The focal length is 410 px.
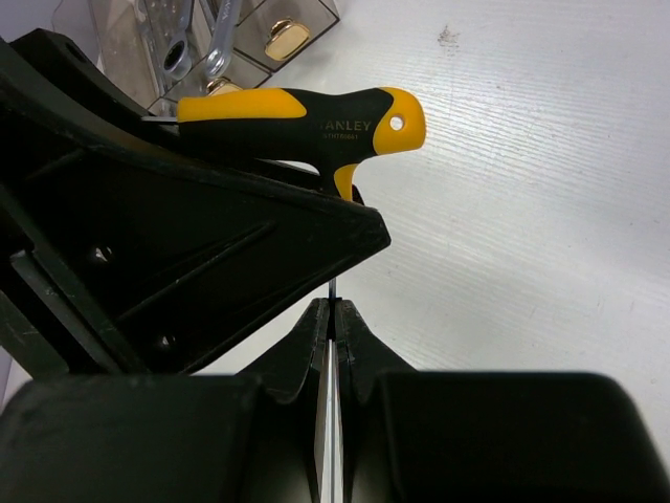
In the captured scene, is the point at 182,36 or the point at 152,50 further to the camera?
the point at 152,50

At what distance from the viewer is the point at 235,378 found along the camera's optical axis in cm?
3.4

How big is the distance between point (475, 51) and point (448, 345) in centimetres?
20.7

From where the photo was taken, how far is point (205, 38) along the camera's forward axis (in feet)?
1.137

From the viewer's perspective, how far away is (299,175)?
146 mm

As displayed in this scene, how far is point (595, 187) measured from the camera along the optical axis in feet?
0.808

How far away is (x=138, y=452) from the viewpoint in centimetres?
3.0

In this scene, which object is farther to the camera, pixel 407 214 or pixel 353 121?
pixel 407 214

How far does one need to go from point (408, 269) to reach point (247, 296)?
0.201 metres

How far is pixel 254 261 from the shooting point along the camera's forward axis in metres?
0.121

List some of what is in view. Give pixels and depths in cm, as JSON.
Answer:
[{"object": "containers", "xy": [105, 31], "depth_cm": 54.2}, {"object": "hex key", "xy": [304, 110], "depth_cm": 12.2}]

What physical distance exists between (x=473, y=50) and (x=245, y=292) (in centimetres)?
25.7

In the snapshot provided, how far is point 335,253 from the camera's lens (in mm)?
127

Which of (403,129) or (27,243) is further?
(403,129)

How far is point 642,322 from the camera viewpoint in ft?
0.762

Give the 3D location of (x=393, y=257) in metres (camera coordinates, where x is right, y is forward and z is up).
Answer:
(0.047, 0.315, -0.006)

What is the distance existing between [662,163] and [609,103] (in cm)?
4.6

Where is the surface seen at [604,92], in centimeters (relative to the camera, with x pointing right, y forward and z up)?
(16.4, 24.5, 9.4)
